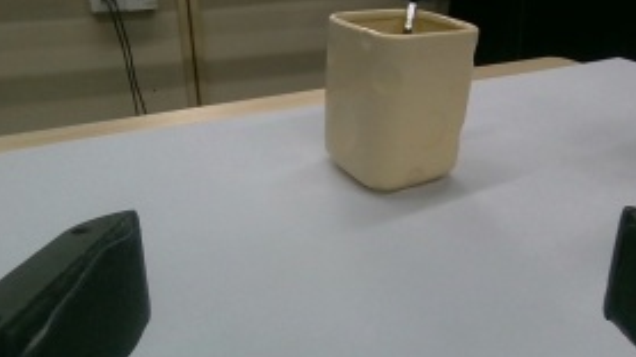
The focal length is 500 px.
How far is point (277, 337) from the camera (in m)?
0.231
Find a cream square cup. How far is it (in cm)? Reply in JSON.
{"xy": [399, 76], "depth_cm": 30.0}
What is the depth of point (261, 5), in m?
1.539
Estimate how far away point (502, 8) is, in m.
1.466
